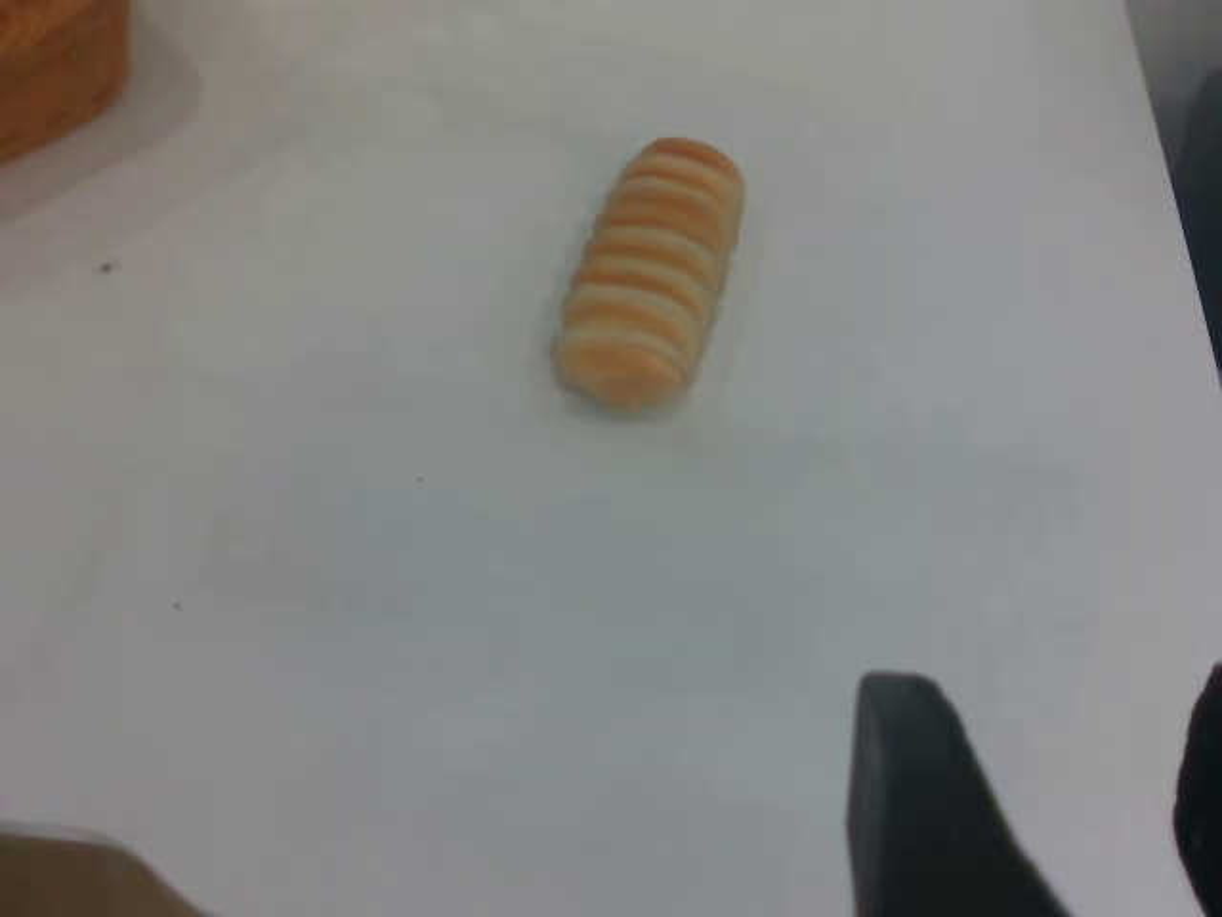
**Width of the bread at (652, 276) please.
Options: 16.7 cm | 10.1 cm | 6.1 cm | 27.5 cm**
6.1 cm

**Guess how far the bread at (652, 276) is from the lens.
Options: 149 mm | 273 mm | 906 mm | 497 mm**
497 mm

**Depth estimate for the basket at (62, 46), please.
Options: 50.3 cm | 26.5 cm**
50.3 cm

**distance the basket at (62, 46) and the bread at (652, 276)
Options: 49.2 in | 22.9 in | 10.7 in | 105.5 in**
10.7 in

